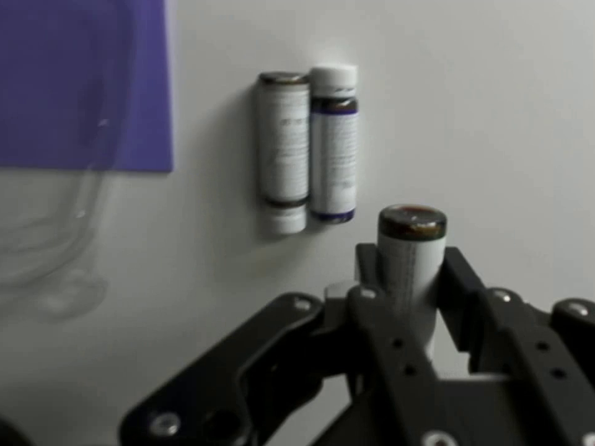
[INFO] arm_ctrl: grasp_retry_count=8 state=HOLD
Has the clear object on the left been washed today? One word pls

Unknown

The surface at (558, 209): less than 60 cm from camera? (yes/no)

yes

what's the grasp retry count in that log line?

The grasp retry count is 8.

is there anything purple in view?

Yes, on the left.

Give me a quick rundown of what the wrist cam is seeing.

A black gripper is around a small bottle with a white label, held with its dark brown base towards the camera. Two similar bottles lie side by side on a pale surface, pointing opposite ways. On the left there's a flat purple area and part of something clear and see-through.

